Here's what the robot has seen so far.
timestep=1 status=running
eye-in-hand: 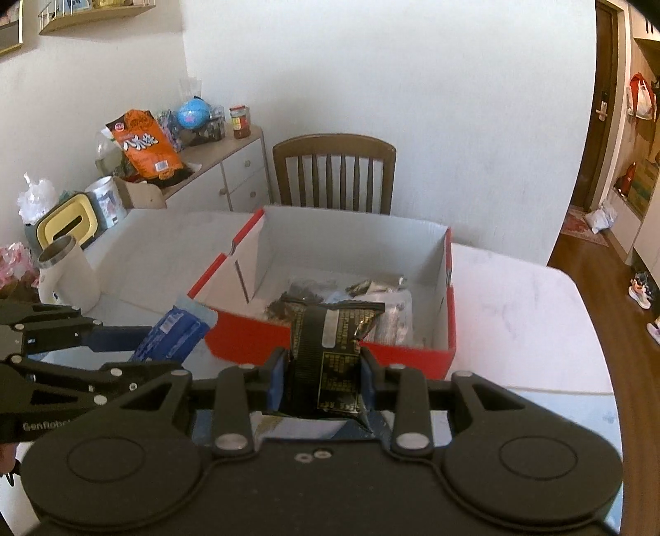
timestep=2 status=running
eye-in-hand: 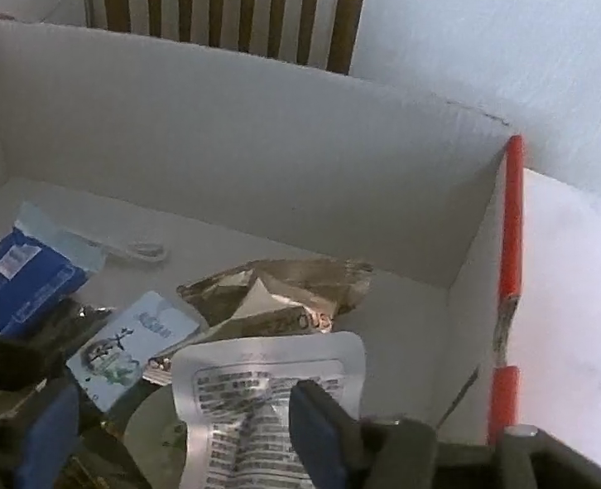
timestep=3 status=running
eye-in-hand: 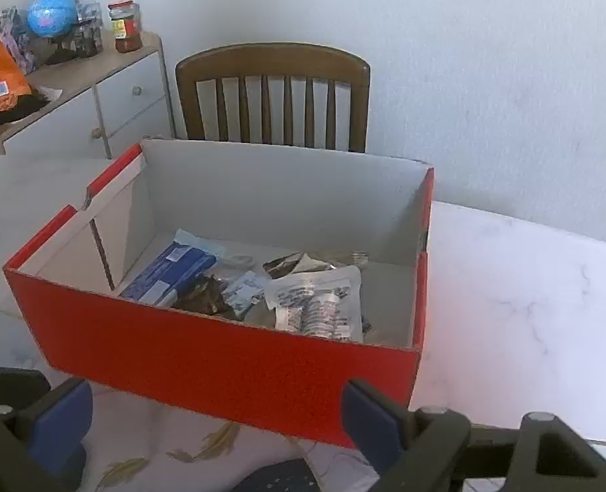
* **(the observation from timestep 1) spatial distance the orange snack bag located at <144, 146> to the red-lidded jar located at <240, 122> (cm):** 51
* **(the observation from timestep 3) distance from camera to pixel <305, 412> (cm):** 30
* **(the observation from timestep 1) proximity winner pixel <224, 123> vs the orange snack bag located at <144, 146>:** orange snack bag located at <144, 146>
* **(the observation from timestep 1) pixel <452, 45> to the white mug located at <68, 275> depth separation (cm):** 33
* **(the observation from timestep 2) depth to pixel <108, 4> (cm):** 98
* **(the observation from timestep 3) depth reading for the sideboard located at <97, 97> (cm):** 98
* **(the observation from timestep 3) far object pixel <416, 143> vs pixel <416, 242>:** pixel <416, 143>
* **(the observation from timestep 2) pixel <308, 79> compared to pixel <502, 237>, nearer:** pixel <502, 237>
